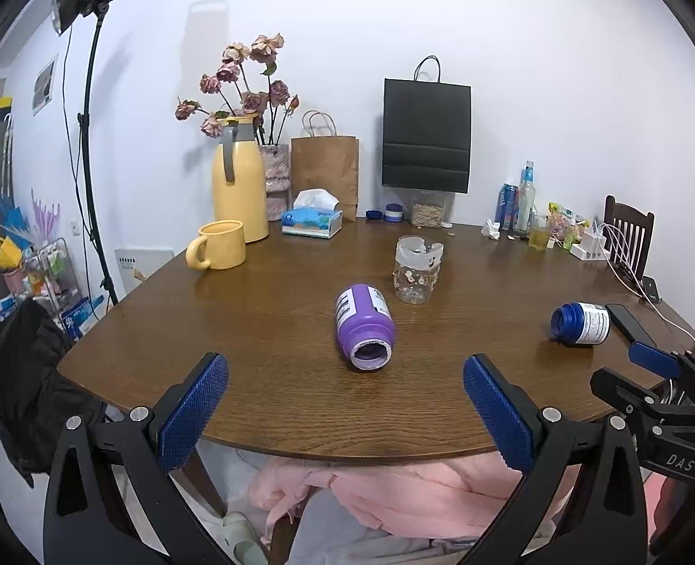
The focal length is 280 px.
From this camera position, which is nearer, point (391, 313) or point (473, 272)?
point (391, 313)

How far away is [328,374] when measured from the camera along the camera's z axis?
0.958 feet

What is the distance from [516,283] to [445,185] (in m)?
0.361

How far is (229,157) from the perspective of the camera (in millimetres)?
513

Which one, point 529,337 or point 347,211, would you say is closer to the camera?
point 529,337

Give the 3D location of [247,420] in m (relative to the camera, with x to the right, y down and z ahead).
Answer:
(-0.094, 0.131, 0.228)

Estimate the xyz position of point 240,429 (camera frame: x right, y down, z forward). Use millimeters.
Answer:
(-98, 136, 219)

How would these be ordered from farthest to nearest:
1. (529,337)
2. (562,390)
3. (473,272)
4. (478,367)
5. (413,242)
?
(473,272)
(413,242)
(529,337)
(562,390)
(478,367)

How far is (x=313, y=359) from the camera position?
0.312 meters

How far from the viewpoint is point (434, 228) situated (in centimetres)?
82.5

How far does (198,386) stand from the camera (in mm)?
81

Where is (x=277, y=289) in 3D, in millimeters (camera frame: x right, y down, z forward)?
(-116, 12, 452)

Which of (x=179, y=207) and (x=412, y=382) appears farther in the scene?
(x=179, y=207)

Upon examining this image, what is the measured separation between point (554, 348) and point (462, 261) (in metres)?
0.315

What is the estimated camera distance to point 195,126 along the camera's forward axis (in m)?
0.783

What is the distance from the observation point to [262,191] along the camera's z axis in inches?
25.03

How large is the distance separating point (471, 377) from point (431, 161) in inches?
28.73

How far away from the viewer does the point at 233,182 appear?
22.27 inches

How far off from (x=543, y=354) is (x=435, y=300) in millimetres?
197

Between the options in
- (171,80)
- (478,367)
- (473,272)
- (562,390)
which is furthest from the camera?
(171,80)

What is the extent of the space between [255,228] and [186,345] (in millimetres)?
396

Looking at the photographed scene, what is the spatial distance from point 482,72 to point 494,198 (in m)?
0.454

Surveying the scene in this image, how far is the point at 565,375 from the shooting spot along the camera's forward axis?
0.268 meters
